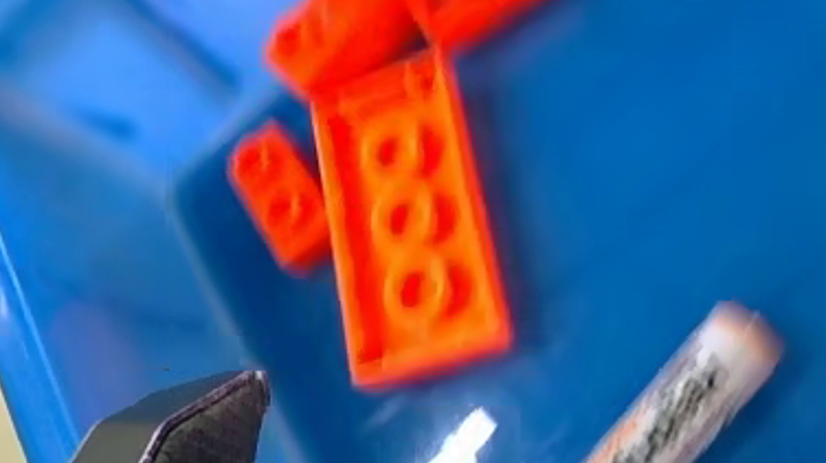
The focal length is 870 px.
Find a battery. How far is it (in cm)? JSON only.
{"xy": [721, 367], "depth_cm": 13.8}
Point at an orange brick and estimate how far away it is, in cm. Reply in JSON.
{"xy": [414, 249], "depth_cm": 17.1}
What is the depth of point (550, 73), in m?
0.180
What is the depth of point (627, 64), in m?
0.174
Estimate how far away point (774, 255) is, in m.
0.152
